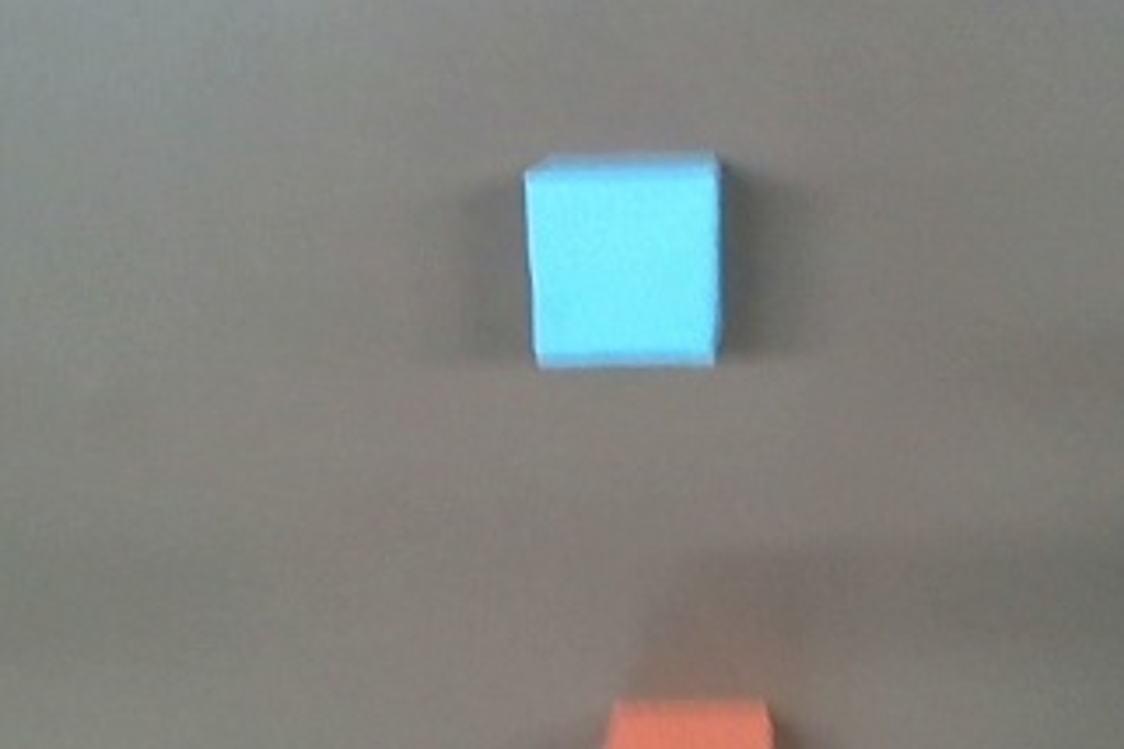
the blue block located at (621, 229) z distance from camera: 43.5 cm
true width of the blue block located at (621, 229): 6.1 cm
